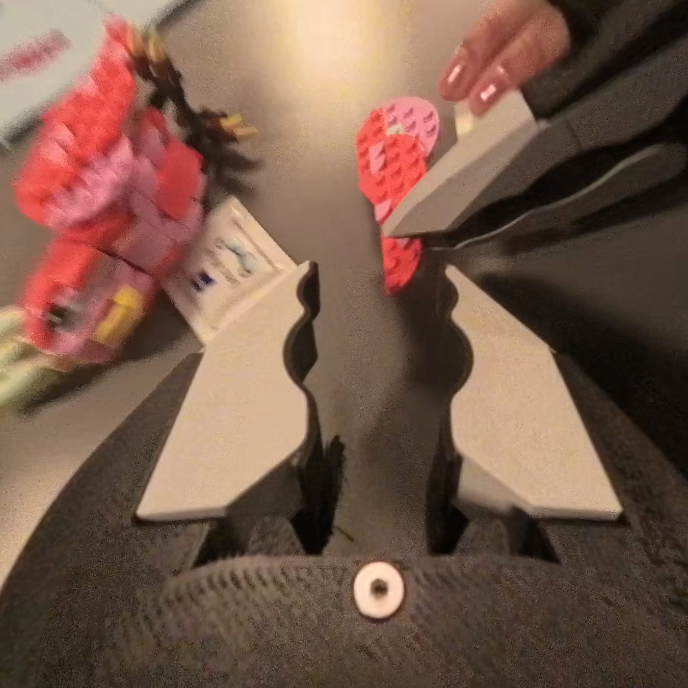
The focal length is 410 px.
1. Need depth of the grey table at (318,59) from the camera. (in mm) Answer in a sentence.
The estimated depth of the grey table at (318,59) from the camera is 212 mm.
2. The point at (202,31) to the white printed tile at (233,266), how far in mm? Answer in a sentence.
The vector from the point at (202,31) to the white printed tile at (233,266) has a length of 157 mm.
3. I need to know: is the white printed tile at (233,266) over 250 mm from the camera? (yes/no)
no
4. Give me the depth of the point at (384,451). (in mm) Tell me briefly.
The point at (384,451) sits 155 mm from the camera.
